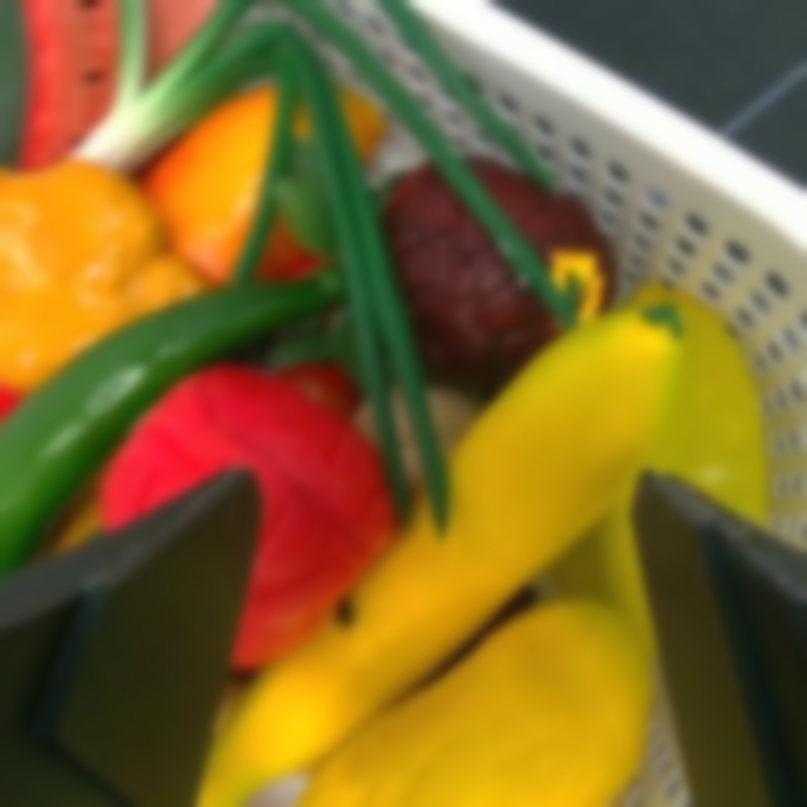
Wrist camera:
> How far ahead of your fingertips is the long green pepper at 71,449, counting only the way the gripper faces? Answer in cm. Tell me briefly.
About 3.5 cm, forward only.
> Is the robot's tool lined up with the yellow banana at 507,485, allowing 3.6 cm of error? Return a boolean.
true
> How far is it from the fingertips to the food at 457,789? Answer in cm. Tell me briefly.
Looks like 6.6 cm.
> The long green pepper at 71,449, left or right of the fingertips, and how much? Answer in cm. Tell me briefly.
Roughly 9.4 cm left for the long green pepper at 71,449.
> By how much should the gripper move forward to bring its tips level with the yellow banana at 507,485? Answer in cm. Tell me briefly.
The yellow banana at 507,485 is 0.9 cm ahead.
